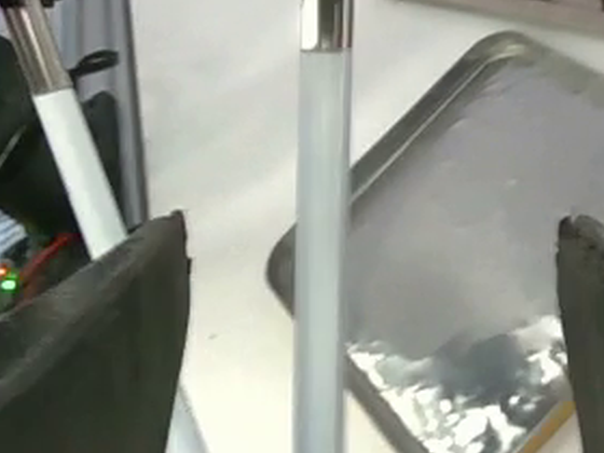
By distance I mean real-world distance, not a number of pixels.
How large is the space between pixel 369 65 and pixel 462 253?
0.529ft

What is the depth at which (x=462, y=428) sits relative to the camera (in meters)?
0.387

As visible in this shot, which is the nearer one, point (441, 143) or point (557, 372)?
point (557, 372)

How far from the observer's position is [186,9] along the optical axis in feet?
2.331

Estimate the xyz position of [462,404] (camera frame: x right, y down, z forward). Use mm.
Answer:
(68, 73, 392)

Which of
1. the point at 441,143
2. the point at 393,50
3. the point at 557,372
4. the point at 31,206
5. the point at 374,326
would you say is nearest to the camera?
the point at 557,372

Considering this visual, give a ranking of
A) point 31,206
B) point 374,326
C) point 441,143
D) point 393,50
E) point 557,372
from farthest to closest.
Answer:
point 31,206, point 393,50, point 441,143, point 374,326, point 557,372

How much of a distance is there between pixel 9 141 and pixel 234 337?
18.2 cm

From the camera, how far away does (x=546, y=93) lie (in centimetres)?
45.5

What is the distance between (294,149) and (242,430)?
168mm

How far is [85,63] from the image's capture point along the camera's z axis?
2.266 ft

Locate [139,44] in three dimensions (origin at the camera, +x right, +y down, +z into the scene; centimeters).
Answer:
(-12.4, -14.2, 72.3)

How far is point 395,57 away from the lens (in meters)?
0.538

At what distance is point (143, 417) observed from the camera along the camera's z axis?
12.4 centimetres

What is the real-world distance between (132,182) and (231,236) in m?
0.107

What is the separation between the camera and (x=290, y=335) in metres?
0.474

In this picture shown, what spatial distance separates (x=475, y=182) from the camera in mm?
451

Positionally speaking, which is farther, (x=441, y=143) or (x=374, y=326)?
(x=441, y=143)

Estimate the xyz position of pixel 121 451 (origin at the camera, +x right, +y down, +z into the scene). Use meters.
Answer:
(-0.021, 0.026, 0.116)

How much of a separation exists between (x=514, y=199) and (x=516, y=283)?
4.5 centimetres

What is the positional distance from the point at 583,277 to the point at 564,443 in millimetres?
252

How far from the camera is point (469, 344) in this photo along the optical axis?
405 mm
